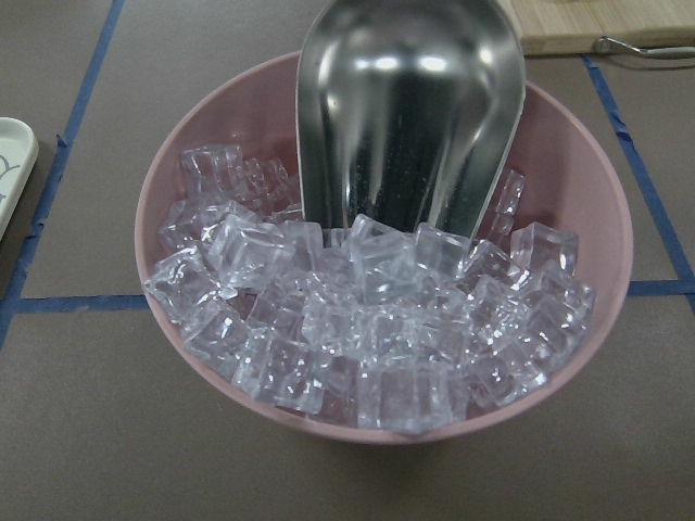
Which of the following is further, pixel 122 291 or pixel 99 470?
pixel 122 291

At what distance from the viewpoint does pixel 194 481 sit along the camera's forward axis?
0.244 metres

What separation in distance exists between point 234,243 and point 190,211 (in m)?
0.043

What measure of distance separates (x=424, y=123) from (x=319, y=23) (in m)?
0.065

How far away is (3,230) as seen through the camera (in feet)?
1.026

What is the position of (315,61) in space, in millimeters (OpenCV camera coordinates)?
(-15, -91, 227)

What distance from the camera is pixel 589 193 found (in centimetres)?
22.8

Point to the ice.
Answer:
(368, 325)

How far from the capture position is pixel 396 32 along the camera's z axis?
8.51 inches

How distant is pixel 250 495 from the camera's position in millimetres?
241

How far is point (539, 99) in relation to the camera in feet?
0.799

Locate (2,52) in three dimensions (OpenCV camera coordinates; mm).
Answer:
(-289, -177, 419)

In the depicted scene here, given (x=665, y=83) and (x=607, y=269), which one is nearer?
(x=607, y=269)

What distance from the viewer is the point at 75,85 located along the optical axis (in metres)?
0.396

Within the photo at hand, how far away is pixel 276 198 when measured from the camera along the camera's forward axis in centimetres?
27.0

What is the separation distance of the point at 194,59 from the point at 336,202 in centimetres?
25.3

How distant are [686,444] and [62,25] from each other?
54.8 centimetres

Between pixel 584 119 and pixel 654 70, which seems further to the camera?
pixel 654 70
